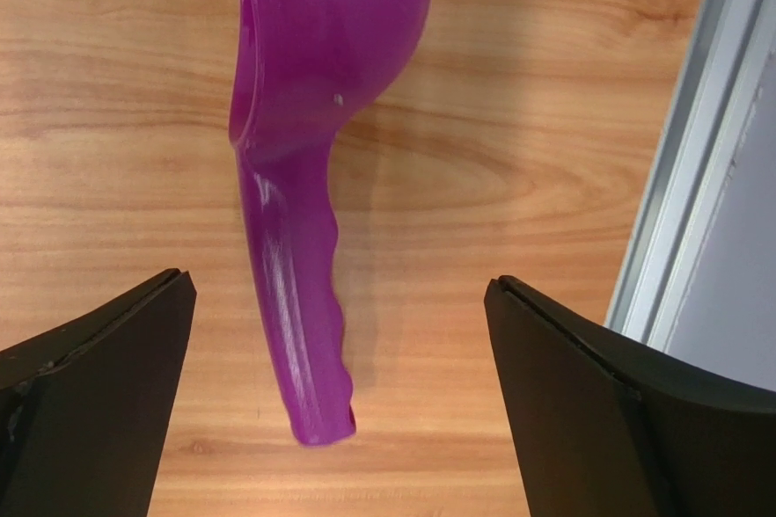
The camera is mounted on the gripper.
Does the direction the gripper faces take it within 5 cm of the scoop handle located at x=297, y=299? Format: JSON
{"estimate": true}

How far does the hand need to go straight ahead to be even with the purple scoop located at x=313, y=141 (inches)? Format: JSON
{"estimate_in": 1.4}

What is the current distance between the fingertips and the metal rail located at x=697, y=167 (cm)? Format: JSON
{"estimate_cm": 15.2}

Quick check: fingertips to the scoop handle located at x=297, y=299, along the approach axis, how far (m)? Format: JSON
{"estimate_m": 0.010}

